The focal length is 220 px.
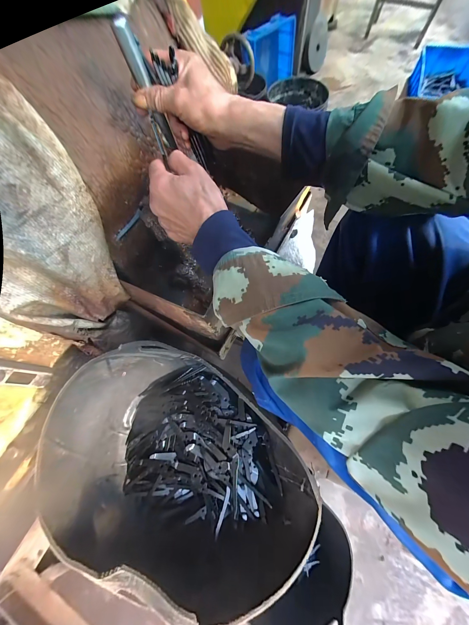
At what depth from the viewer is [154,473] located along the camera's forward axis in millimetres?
444

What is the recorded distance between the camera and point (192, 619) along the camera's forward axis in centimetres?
26.6

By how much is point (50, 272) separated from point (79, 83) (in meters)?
0.263

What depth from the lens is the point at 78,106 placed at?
303 mm

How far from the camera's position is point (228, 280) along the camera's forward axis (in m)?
0.220

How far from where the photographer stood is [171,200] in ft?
0.809

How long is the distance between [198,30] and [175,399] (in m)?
0.712

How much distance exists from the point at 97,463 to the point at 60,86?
0.596 m

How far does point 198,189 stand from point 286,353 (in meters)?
0.196

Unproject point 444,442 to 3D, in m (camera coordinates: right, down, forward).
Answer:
(0.111, 0.069, 0.118)

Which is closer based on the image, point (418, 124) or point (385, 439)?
point (385, 439)

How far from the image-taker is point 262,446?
1.382ft

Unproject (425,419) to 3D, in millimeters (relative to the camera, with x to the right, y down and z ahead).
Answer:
(112, 63, 131)

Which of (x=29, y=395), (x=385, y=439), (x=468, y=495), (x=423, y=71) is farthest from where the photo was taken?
(x=423, y=71)

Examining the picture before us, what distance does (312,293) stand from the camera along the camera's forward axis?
0.673ft

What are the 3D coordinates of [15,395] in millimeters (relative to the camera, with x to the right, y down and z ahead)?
(-378, 144, 384)

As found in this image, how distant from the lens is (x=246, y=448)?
0.422 m

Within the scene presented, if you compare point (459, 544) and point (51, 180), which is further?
point (51, 180)

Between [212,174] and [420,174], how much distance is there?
51.6 cm

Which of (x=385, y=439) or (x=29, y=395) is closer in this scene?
(x=385, y=439)

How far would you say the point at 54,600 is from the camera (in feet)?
1.360

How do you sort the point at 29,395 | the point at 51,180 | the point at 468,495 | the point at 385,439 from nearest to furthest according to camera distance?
1. the point at 468,495
2. the point at 385,439
3. the point at 51,180
4. the point at 29,395

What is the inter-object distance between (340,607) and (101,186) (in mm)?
1274
